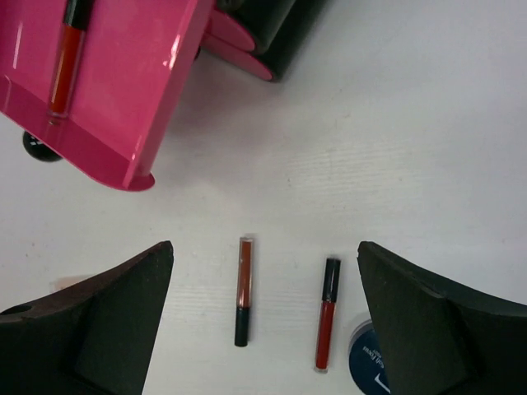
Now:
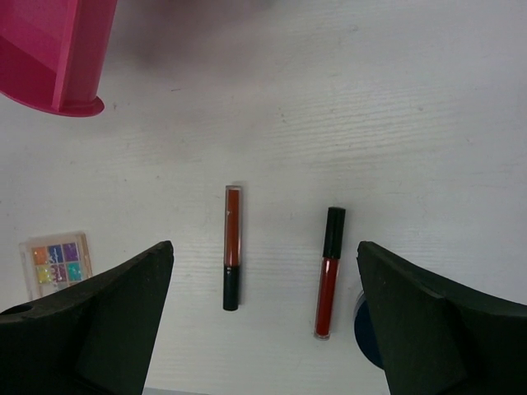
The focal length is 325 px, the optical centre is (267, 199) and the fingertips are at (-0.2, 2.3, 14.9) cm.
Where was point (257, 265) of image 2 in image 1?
[265, 306]
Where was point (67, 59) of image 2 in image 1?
[141, 151]
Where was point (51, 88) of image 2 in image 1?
[124, 172]
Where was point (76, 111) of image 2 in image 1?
[137, 186]
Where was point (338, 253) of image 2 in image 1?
[334, 297]
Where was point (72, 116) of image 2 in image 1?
[134, 191]
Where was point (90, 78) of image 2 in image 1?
[149, 161]
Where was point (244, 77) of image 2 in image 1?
[257, 148]
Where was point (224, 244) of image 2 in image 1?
[237, 288]
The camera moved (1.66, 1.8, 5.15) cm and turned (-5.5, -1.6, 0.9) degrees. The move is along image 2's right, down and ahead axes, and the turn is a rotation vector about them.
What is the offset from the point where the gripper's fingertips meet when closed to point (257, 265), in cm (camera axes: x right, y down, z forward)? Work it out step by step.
In image 1: (265, 306)
Lens distortion: small
Corrected for the turn = (265, 306) rotated by (5.5, 1.6, -0.9) degrees = (275, 272)
Disparity in x = 275 - 257 = 18 px
Pixels from centre = 275 - 267 = 8 px
Depth = (focal length × move right - pixels from centre × move ahead) / disparity = (325 × 1.66 - 8 × 5.15) / 18 = (539.5 - 41.2) / 18 = 498.3 / 18 = 27.7 cm
Right of the camera = (x - centre x) × depth / focal length = (257 - 267) × 27.7 / 325 = -0.9 cm
Down from the camera = (y - centre y) × depth / focal length = (265 - 199) × 27.7 / 325 = 5.6 cm
From the fingertips = (right, down, depth) - fingertips = (-0.9, 5.6, 27.7) - (-0.2, 2.3, 14.9) = (-0.7, 3.3, 12.8) cm
Between the fingers? no
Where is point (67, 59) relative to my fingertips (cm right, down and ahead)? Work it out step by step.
In image 1: (141, 151)
Lens distortion: small
Corrected for the turn = (141, 151) rotated by (5.5, 1.6, -0.9) degrees = (148, 121)
Disparity in x = 148 - 67 = 81 px
Pixels from centre = 148 - 267 = -119 px
Depth = (focal length × move right - pixels from centre × move ahead) / disparity = (325 × 1.66 - (-119) × 5.15) / 81 = (539.5 - (-612.85)) / 81 = 1152.35 / 81 = 14.2 cm
Right of the camera ≈ -8.9 cm
Down from the camera ≈ -6.2 cm
From the fingertips = (right, down, depth) - fingertips = (-8.9, -6.2, 14.2) - (-0.2, 2.3, 14.9) = (-8.7, -8.5, -0.7) cm
Between the fingers? no
